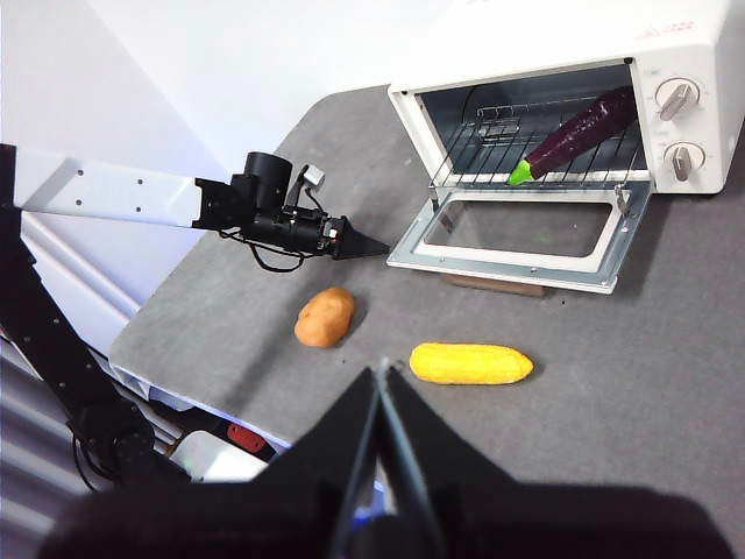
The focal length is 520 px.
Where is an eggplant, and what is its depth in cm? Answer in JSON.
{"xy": [611, 111], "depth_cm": 56.9}
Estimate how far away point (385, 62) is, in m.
1.108
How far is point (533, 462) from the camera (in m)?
0.487
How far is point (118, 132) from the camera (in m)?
1.521
